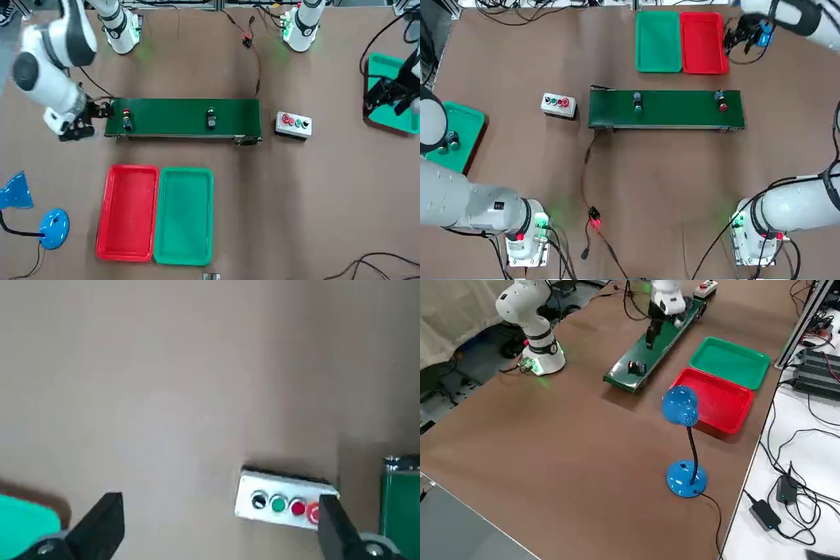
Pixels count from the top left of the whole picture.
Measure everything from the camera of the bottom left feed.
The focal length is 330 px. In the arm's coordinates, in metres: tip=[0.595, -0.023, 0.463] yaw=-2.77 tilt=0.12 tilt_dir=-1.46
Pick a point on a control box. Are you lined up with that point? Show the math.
Control box: pixel (285, 502)
Spot straight below the gripper: (232, 416)
Gap right in the image ≈ 0.088 m
Gap up in the image ≈ -0.136 m
Image right, in the arm's axes = (cos(yaw), sin(yaw)) = (cos(-2.77), sin(-2.77)) = (-0.932, -0.363)
Image up, in the arm's axes = (-sin(yaw), cos(yaw)) = (0.363, -0.932)
Move = gap right × image right + gap up × image up = 0.088 × (-0.932, -0.363) + (-0.136) × (0.363, -0.932) = (-0.131, 0.095) m
Target = tip + move = (0.595, -0.023) + (-0.131, 0.095) = (0.464, 0.072) m
Distance to move = √((-0.131)² + 0.095²) = 0.162 m
Lined up (within 0.02 m)? 0.162 ≥ 0.02, so no
